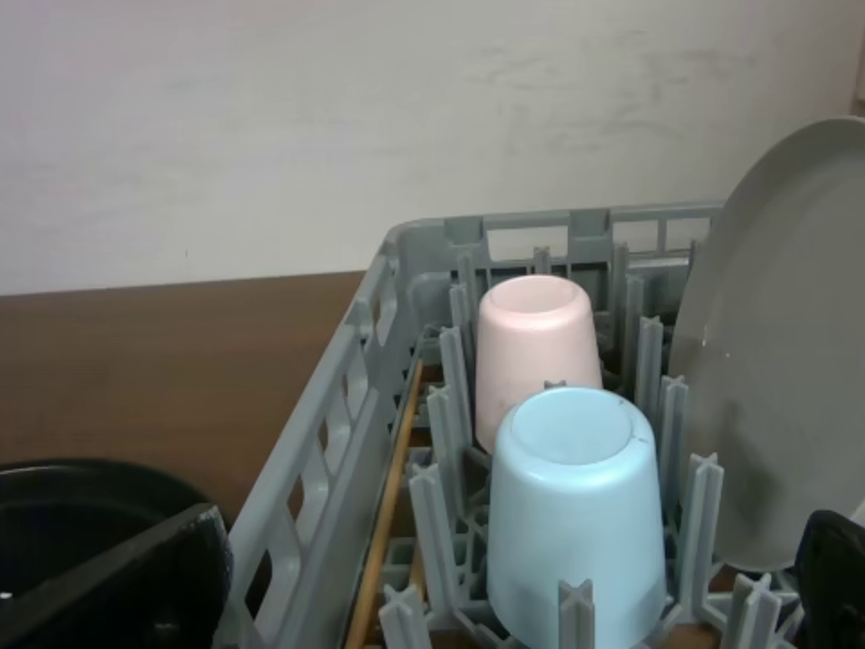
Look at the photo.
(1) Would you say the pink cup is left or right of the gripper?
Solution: right
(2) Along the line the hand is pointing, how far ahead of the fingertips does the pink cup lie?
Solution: 0.189 m
